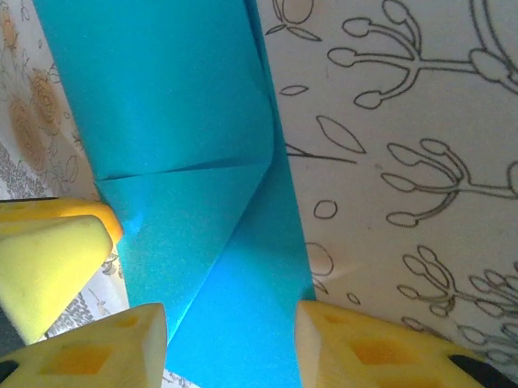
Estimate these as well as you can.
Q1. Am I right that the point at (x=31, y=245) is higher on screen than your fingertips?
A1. Yes.

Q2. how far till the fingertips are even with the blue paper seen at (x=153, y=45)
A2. 34 mm.

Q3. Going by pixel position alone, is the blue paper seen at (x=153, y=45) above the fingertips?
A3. Yes.

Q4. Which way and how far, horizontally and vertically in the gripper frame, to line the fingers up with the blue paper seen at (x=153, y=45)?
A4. Left: 21 mm / up: 65 mm.

